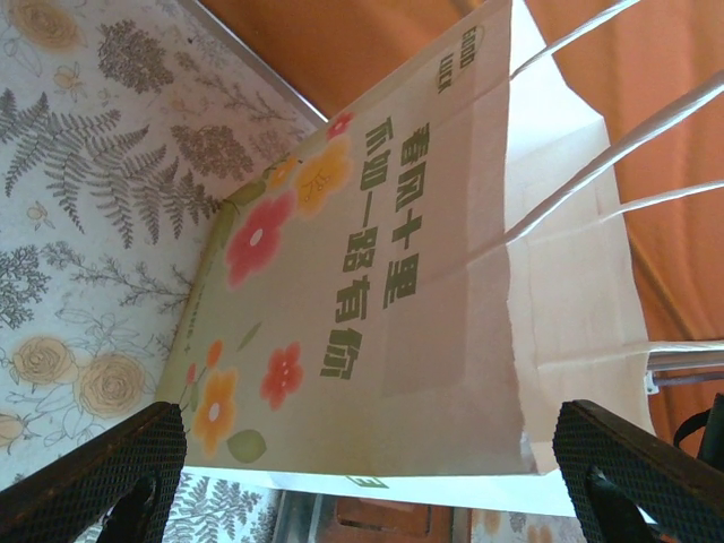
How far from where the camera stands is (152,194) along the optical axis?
0.327 meters

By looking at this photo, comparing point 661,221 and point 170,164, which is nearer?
point 170,164

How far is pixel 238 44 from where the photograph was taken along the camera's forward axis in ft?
1.436

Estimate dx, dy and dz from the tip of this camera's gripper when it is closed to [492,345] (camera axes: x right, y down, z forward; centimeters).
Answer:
(3.3, -1.3, 2.3)

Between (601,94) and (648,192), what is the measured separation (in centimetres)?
17.1

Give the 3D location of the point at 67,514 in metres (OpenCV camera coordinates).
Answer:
(-0.041, 0.034, 0.061)

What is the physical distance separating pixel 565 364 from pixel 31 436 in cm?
28.3

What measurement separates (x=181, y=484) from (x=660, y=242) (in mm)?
658

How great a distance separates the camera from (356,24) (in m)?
0.428

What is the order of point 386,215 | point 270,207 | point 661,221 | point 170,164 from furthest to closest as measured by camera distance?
point 661,221, point 170,164, point 270,207, point 386,215

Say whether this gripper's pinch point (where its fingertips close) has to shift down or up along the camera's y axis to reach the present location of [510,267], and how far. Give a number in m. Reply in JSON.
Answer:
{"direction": "up", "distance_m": 0.034}

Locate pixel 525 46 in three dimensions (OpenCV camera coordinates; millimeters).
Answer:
(73, -100, 196)

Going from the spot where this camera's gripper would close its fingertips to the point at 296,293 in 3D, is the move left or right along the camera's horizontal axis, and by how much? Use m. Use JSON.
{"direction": "left", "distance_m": 0.033}

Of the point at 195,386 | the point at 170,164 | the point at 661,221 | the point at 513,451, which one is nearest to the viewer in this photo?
the point at 513,451

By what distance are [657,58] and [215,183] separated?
1.386 ft

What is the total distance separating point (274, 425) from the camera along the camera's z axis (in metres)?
0.181

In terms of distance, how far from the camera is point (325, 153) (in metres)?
0.258

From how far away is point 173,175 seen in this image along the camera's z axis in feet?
1.125

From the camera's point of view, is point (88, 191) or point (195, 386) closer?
point (195, 386)

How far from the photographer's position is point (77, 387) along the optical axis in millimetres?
263

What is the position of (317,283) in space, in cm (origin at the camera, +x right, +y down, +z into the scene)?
(-2.1, 0.6, 20.4)

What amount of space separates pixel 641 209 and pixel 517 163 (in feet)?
1.367

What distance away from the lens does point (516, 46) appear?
0.186 meters

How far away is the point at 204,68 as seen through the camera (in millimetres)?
391

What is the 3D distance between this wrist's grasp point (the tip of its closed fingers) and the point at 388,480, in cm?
4.9

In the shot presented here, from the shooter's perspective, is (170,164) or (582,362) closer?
(582,362)

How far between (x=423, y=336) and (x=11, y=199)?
26.8 centimetres
